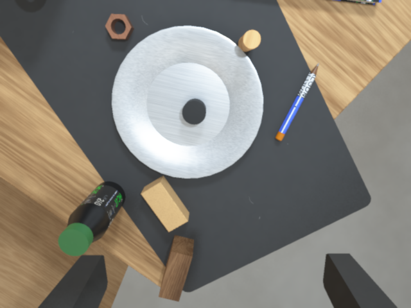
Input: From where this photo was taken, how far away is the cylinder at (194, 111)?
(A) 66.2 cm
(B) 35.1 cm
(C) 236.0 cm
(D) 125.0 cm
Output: (B) 35.1 cm
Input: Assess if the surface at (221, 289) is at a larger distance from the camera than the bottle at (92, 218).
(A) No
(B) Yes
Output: (B) Yes
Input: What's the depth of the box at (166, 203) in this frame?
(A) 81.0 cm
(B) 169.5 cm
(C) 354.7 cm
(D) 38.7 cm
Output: (D) 38.7 cm
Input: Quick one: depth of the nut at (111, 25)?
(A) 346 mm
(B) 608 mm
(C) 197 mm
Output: (A) 346 mm
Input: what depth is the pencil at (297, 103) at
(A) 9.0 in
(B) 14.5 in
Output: (B) 14.5 in
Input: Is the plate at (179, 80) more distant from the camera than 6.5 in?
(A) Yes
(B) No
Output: (A) Yes
